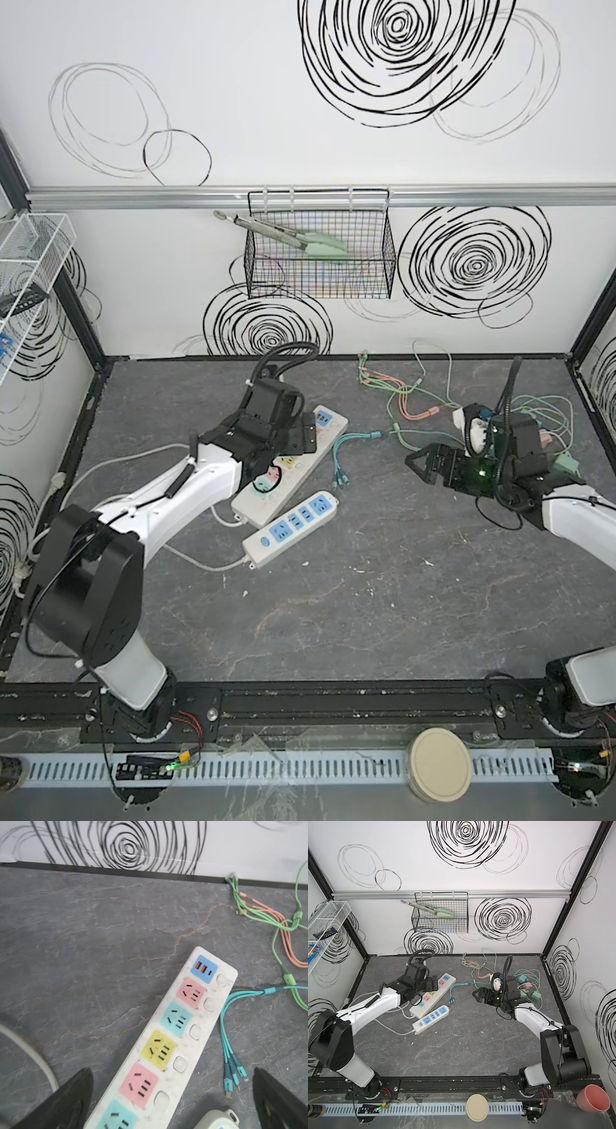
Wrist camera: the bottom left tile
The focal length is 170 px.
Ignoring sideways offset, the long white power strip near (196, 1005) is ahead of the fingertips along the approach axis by 142 mm.
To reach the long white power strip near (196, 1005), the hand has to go right.
